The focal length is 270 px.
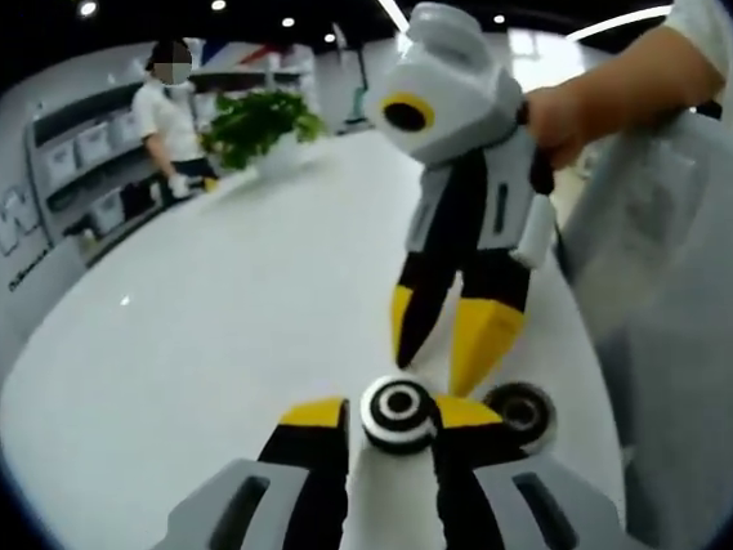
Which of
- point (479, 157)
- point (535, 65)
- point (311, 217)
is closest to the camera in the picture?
point (479, 157)

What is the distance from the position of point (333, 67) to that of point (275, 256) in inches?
202.83

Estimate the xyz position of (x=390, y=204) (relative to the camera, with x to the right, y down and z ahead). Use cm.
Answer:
(3.7, -10.8, 40.8)

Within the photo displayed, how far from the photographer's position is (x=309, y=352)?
19.1cm

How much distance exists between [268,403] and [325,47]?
556.5cm

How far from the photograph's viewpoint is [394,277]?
249mm

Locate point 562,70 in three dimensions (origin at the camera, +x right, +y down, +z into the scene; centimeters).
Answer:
(326.6, -352.1, 274.4)

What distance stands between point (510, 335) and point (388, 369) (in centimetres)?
8.5

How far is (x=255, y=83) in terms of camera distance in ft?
8.612

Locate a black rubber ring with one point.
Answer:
[399,414]

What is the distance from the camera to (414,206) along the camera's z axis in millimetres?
385

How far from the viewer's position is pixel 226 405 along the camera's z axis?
158mm

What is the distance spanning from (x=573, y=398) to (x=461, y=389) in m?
0.079

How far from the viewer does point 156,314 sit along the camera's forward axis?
269 mm

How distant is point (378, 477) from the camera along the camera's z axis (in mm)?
111

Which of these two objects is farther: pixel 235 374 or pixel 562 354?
pixel 235 374

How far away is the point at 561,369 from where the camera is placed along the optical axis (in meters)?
0.135

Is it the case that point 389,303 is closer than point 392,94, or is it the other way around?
point 392,94
